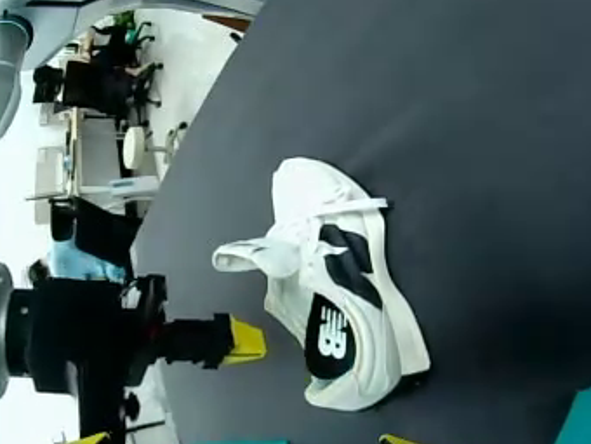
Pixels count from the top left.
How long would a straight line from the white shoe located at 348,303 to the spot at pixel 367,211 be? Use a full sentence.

The vector from the white shoe located at 348,303 to the spot at pixel 367,211 has a length of 4.2 inches.

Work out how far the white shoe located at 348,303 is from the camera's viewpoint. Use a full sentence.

The photo places the white shoe located at 348,303 at a depth of 12.5 inches.

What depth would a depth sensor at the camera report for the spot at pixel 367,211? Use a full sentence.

Measured from the camera, the spot at pixel 367,211 is 14.8 inches away.

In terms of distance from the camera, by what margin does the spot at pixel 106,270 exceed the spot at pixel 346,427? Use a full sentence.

Along the depth axis, the spot at pixel 106,270 lies beyond the spot at pixel 346,427 by 73.6 inches.

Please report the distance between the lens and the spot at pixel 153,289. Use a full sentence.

In camera coordinates, the spot at pixel 153,289 has a depth of 8.0 inches.

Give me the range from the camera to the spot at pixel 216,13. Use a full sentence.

The distance between the camera and the spot at pixel 216,13 comes out to 35.1 inches.

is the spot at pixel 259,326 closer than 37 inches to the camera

yep

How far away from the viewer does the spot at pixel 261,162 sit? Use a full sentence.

Relative to the camera, the spot at pixel 261,162 sits at a depth of 22.2 inches.

